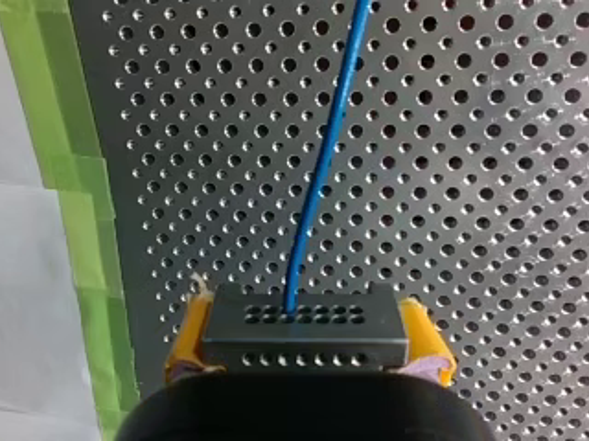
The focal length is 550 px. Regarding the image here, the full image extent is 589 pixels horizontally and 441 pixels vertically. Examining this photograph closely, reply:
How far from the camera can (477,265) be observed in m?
0.368

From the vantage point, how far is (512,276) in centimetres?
36.7

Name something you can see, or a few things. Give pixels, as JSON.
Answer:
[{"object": "cable", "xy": [324, 157]}]

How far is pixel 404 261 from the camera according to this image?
0.379 meters

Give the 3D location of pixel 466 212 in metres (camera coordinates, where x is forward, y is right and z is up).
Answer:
(0.356, 0.110, 0.005)

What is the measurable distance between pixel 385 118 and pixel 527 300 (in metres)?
0.158

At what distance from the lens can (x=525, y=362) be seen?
0.393m

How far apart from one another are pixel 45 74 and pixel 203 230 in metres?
0.144

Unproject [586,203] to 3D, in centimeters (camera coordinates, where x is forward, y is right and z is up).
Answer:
(33.8, 17.7, 1.1)

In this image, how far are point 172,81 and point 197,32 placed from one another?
36 millimetres

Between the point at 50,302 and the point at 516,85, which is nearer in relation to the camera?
the point at 516,85

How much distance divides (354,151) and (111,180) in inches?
6.74

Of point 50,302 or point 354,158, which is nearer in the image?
point 354,158

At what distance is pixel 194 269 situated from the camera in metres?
0.408

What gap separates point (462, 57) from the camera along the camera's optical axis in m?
0.318

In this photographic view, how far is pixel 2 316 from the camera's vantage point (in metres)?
0.470

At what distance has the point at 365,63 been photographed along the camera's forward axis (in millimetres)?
326

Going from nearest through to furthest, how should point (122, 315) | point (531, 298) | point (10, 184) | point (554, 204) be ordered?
point (554, 204) → point (531, 298) → point (10, 184) → point (122, 315)
